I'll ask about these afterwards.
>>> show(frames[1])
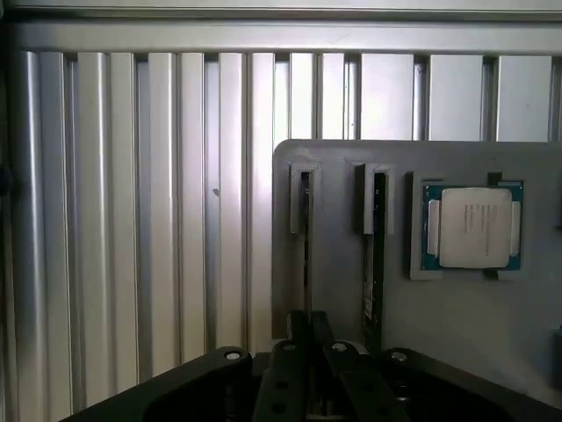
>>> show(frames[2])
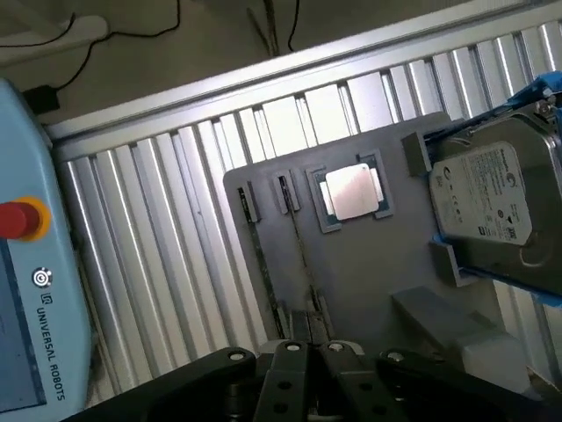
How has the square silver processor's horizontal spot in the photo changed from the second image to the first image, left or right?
right
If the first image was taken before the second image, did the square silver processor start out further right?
yes
